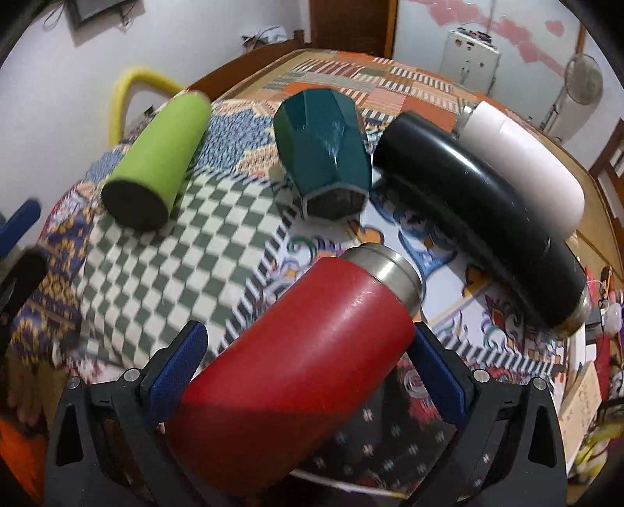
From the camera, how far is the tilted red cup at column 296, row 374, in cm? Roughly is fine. The depth is 8 cm.
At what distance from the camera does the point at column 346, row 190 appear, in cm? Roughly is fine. The depth is 13 cm.
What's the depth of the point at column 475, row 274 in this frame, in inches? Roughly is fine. Maybe 6 in.
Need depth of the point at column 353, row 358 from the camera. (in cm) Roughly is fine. Looks like 8 cm.
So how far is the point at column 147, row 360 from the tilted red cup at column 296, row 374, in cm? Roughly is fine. Approximately 12 cm.
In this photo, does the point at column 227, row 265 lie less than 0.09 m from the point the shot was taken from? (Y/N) N.
